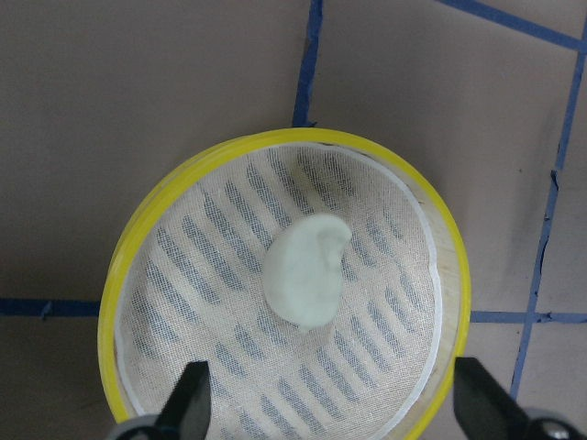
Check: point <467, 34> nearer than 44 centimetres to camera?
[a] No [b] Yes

[b]

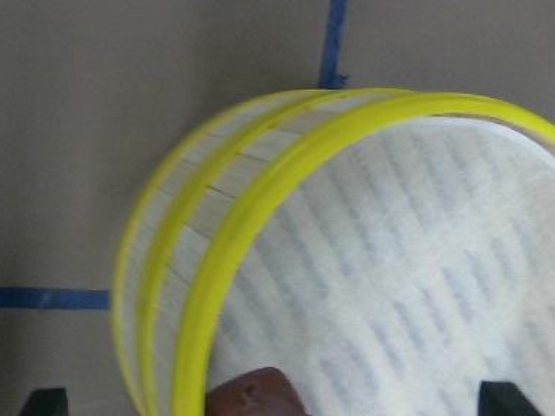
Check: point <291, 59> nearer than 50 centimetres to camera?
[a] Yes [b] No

[a]

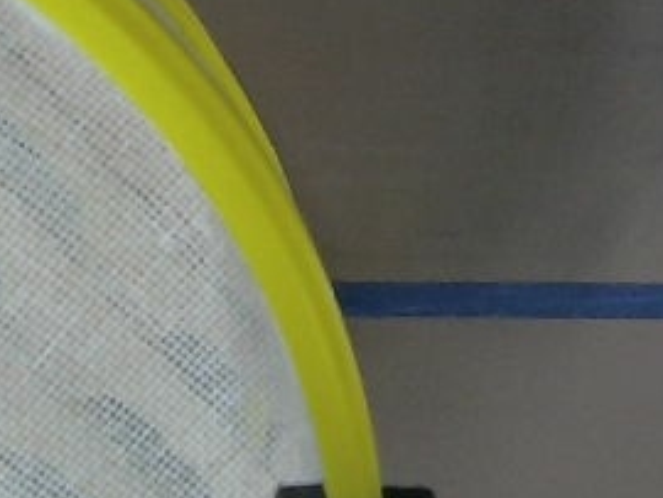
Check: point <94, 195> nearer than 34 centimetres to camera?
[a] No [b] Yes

[b]

